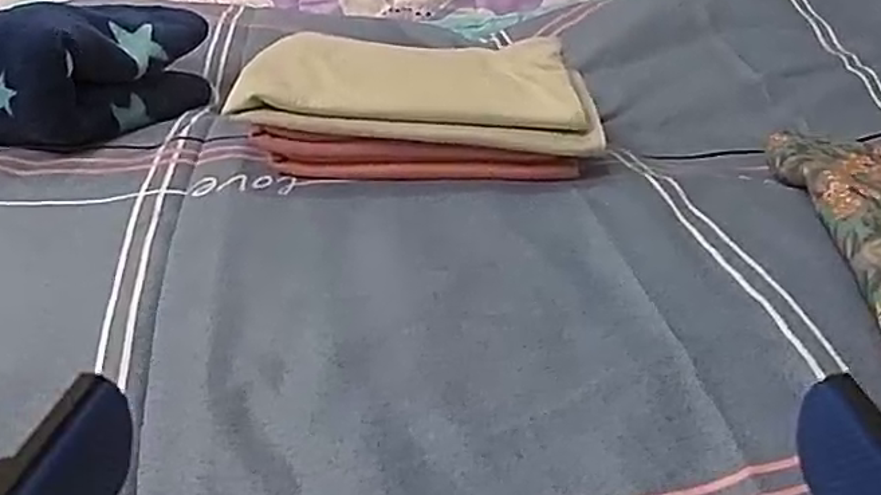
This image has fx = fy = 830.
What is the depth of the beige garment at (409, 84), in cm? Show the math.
Actual size ≈ 22.6 cm
Edges: (244, 69), (590, 101)
Size in pixels = √((590 - 244)² + (101 - 69)²) = 347 px
Depth = focal length × actual size / size in pixels = 830 × 22.6 / 347 = 54.1 cm
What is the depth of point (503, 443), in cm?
31.5
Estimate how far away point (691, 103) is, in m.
0.71
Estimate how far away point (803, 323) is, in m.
0.36
